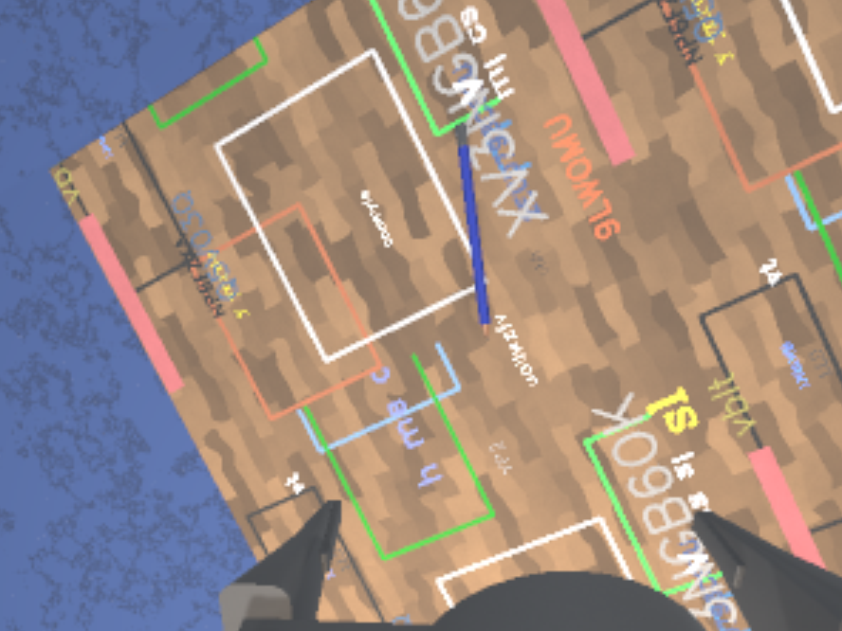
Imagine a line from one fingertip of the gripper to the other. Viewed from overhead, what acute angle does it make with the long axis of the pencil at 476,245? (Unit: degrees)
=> 81 deg
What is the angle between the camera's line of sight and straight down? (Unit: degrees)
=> 8 deg
